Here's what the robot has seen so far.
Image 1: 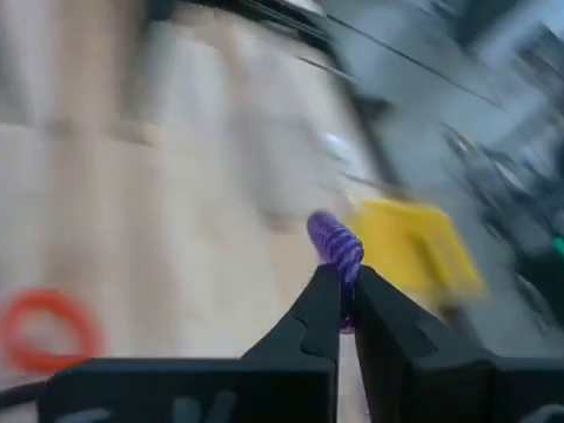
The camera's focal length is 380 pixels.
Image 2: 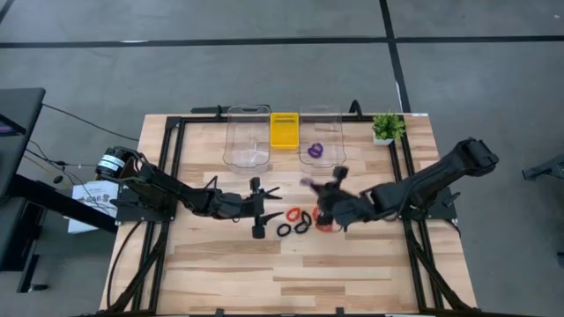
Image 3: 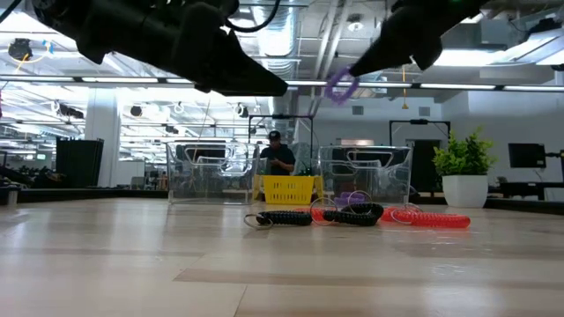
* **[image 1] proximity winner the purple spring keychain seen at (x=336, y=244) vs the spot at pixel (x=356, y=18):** purple spring keychain seen at (x=336, y=244)
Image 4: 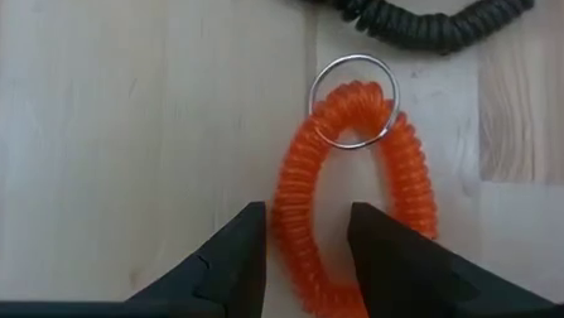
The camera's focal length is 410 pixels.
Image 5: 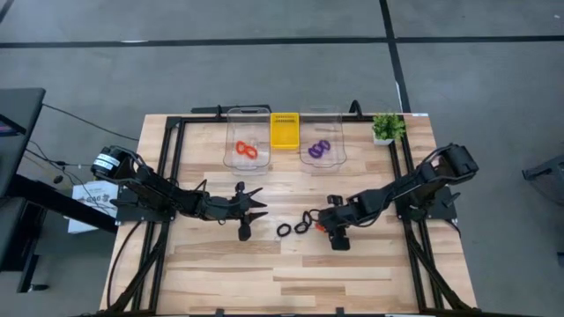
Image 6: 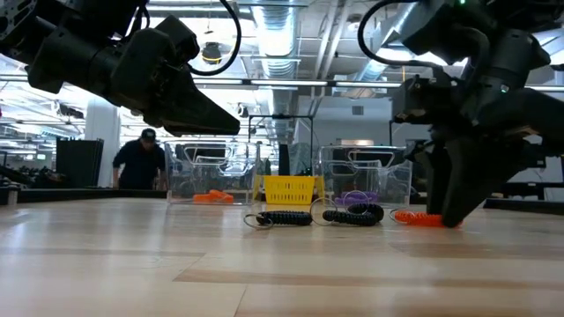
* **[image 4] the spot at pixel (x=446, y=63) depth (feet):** 0.4
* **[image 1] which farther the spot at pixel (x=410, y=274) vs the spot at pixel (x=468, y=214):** spot at pixel (x=468, y=214)
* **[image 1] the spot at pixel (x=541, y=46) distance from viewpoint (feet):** 8.5
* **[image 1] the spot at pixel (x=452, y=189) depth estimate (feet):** 8.8
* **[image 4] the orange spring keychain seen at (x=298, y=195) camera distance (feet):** 0.3
